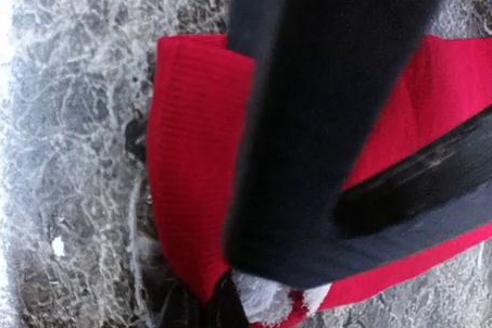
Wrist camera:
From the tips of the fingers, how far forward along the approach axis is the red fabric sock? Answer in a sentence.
Along the gripper's pointing direction, the red fabric sock lies ahead of the fingertips by 5.2 cm.
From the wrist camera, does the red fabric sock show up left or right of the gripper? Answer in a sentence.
The red fabric sock lies to the gripper's right.
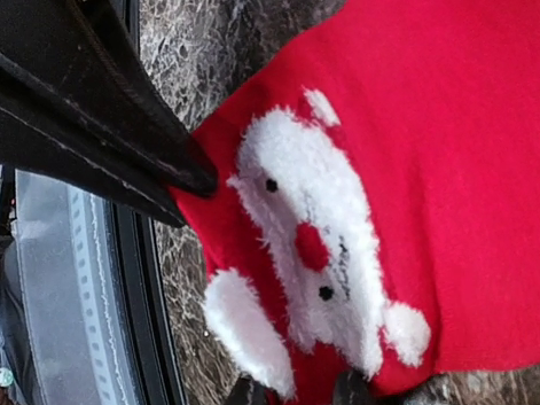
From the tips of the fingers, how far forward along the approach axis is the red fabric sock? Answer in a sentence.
Along the gripper's pointing direction, the red fabric sock lies ahead of the fingertips by 1.1 cm.
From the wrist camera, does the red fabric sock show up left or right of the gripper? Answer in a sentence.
The red fabric sock lies to the gripper's right.
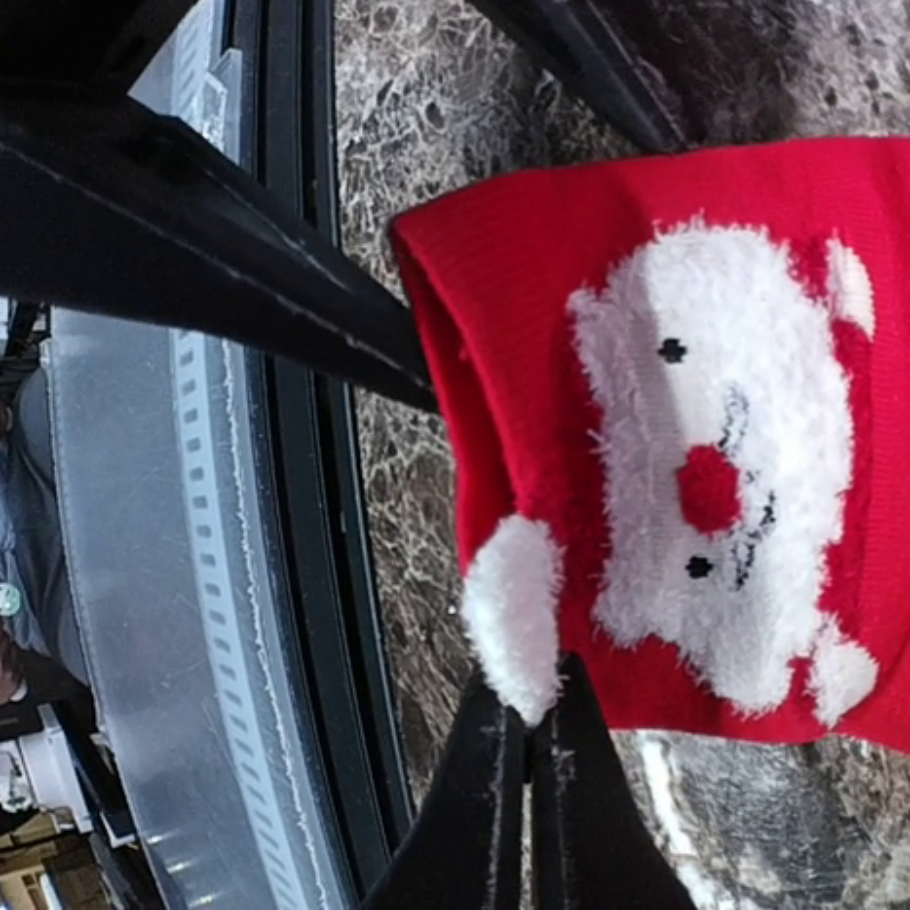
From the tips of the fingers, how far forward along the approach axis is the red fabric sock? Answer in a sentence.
Along the gripper's pointing direction, the red fabric sock lies ahead of the fingertips by 1.5 cm.
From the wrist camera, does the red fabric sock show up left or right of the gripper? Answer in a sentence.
The red fabric sock lies to the gripper's right.
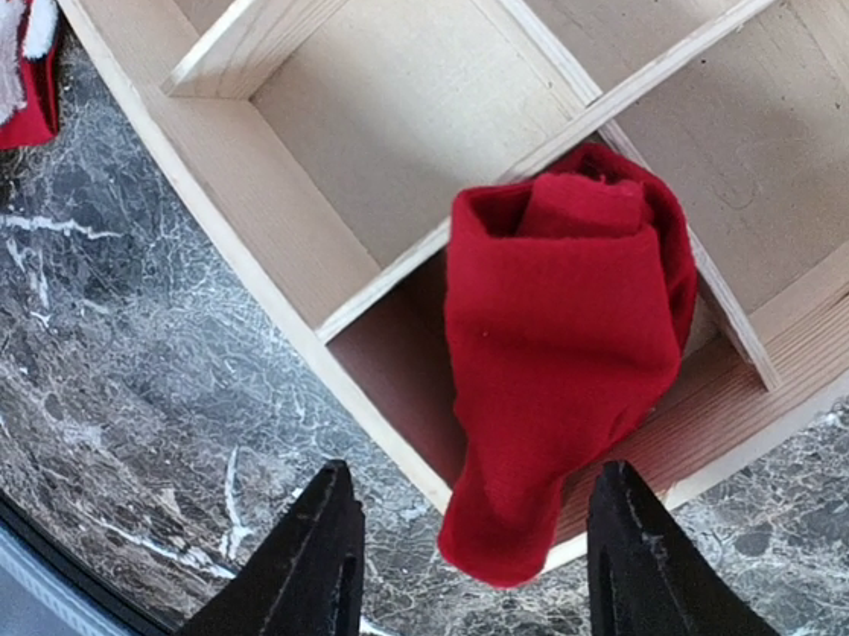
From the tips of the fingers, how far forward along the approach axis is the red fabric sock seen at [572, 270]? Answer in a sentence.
Along the gripper's pointing direction, the red fabric sock seen at [572, 270] lies ahead of the fingertips by 2.0 cm.
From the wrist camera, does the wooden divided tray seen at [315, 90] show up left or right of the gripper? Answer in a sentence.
The wooden divided tray lies to the gripper's left.
